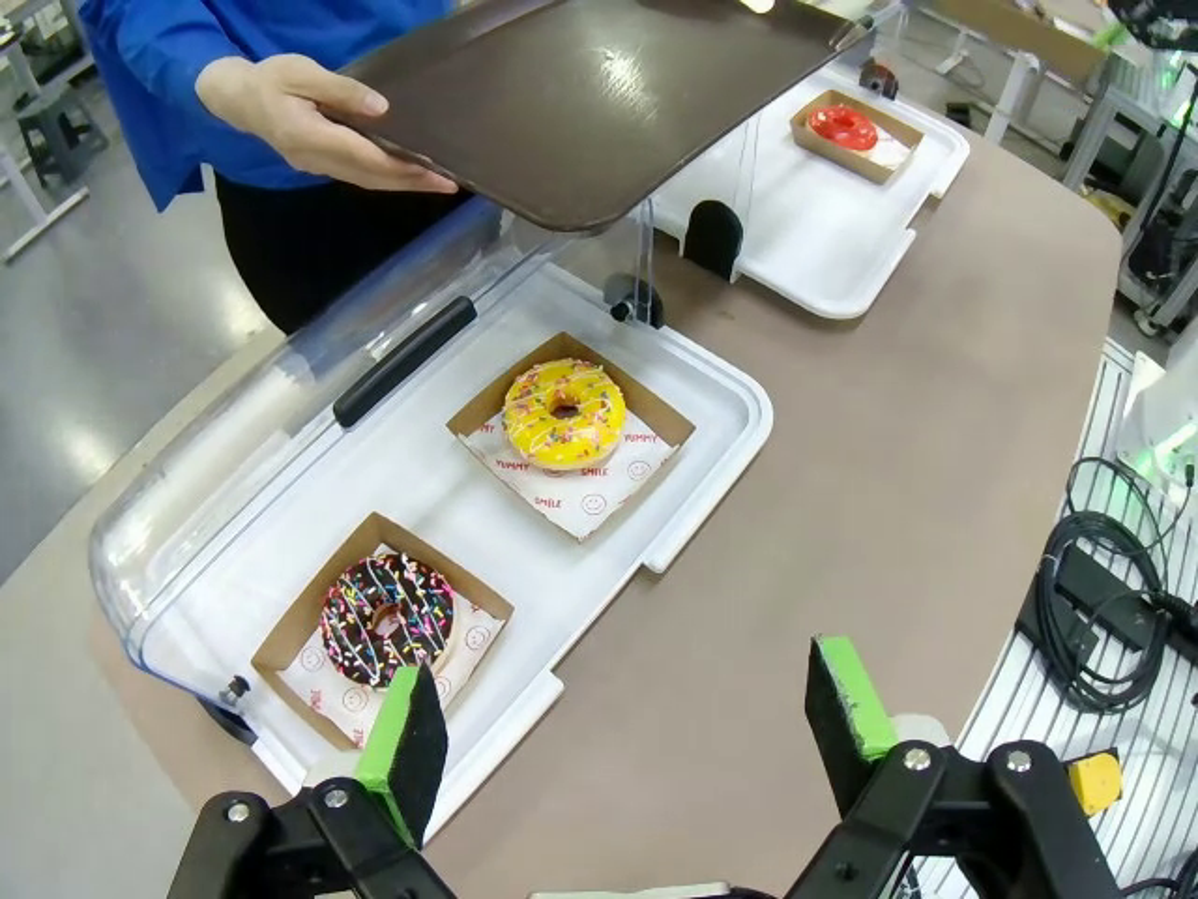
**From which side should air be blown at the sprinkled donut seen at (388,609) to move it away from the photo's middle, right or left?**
Right

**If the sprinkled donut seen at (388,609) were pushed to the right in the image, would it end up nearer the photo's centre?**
Yes

